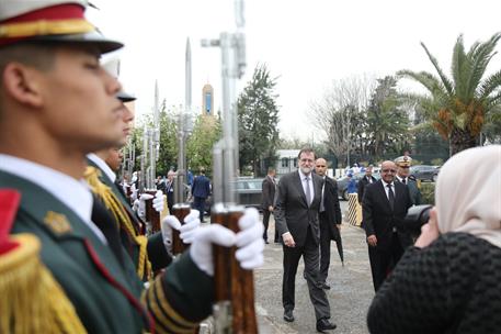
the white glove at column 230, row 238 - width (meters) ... 0.11
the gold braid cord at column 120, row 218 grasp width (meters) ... 0.05
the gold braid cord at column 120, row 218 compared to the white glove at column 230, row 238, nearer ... white glove
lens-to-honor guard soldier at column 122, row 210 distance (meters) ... 2.92
